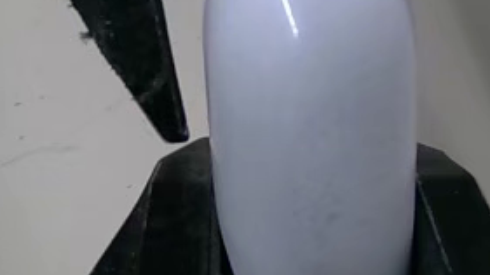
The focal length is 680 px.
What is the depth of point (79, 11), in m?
0.082
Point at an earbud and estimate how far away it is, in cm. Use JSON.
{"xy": [309, 37], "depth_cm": 6.1}
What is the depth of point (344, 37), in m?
0.061
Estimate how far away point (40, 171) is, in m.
0.203
